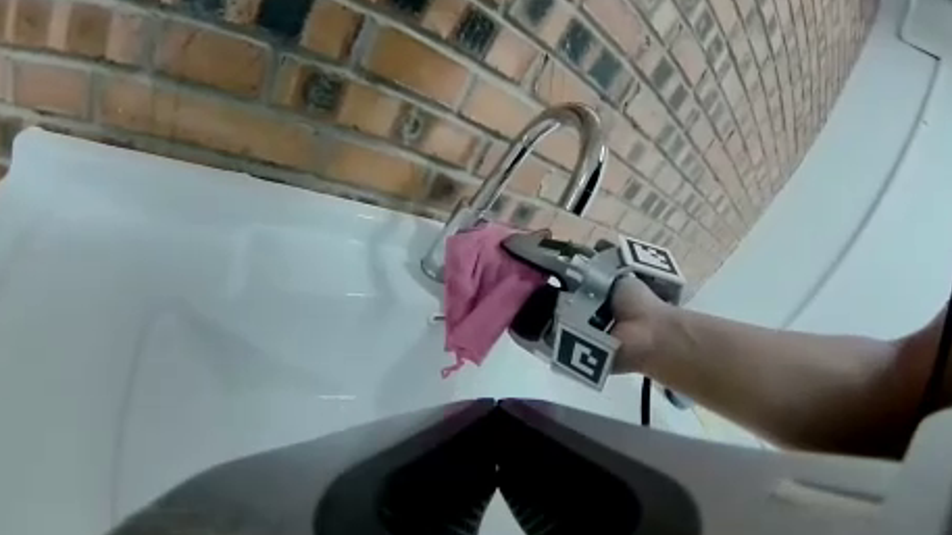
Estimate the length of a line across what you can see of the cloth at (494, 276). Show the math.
True size ≈ 14.1 cm
Opposite edges: (493, 347), (495, 224)
Size in the image = √((495 - 493)² + (347 - 224)²) = 123 px
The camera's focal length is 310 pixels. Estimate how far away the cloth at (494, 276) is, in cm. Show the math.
Distance = focal length × true size / size in the image = 310 × 14.1 / 123 = 35.5 cm
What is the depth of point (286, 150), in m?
0.295
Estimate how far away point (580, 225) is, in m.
0.579
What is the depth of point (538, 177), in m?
0.463
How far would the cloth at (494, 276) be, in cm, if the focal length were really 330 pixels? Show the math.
Distance = focal length × true size / size in the image = 330 × 14.1 / 123 = 37.8 cm
